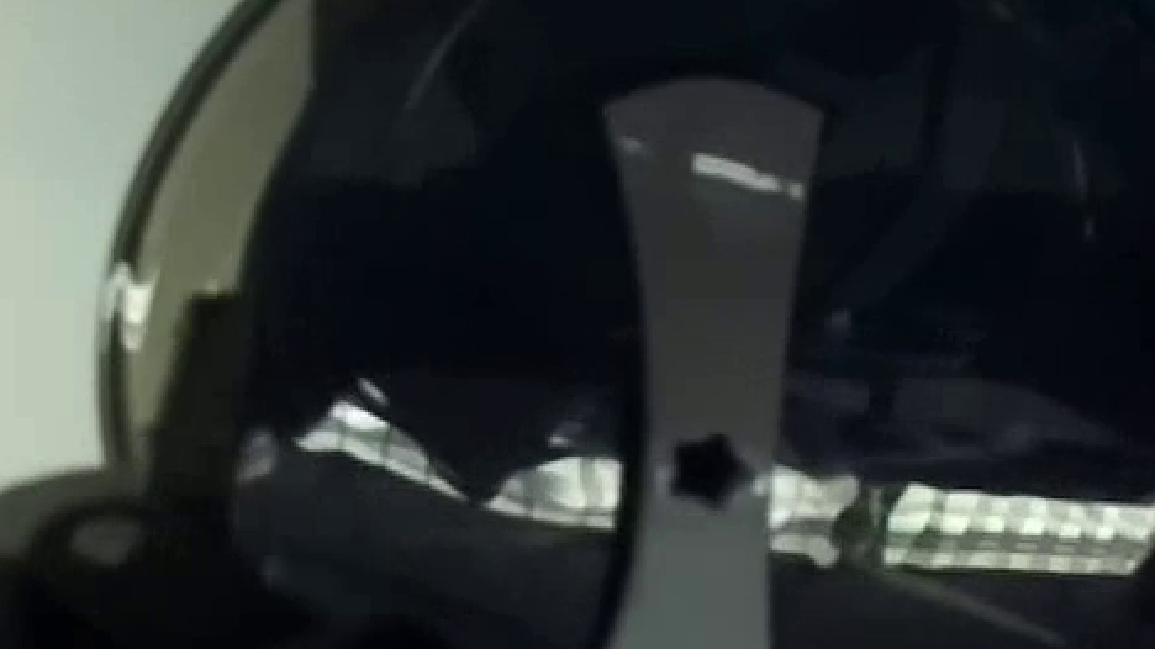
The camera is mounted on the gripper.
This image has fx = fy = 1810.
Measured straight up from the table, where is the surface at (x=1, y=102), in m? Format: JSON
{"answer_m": 0.000}
